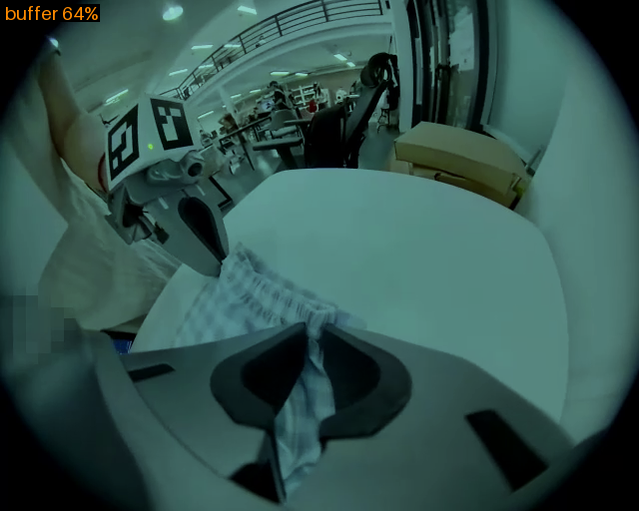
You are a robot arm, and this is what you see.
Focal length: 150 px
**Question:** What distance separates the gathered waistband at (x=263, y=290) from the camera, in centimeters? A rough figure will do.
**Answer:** About 14 cm from the camera.

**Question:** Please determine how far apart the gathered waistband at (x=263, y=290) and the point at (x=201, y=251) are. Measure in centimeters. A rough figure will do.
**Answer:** Around 8 cm, point to point.

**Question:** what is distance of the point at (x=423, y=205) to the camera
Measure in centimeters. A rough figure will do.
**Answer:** Approximately 19 cm.

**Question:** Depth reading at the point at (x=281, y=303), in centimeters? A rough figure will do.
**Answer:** I'd estimate 13 cm.

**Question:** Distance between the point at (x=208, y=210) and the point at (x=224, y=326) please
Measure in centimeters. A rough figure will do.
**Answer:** 14 cm or so.

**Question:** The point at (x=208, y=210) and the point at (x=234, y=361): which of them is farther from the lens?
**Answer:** Farther: the point at (x=208, y=210)

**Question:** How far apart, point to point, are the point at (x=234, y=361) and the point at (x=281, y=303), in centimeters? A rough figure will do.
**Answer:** About 8 cm apart.

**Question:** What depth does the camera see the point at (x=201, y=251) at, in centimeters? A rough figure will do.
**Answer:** That's 14 cm.

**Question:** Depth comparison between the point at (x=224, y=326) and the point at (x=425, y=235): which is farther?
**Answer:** The point at (x=425, y=235) is more distant.

